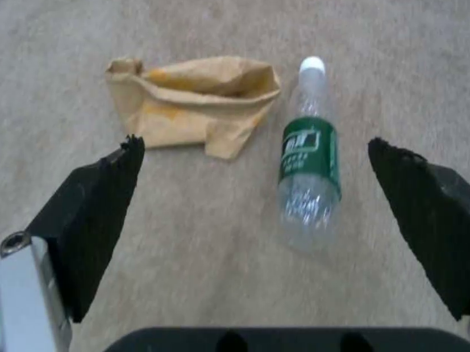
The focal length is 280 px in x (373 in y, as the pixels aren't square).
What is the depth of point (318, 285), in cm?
26.5
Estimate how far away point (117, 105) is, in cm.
30.5
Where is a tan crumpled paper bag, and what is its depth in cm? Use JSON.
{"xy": [192, 105], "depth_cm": 31.1}
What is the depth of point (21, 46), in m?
0.404
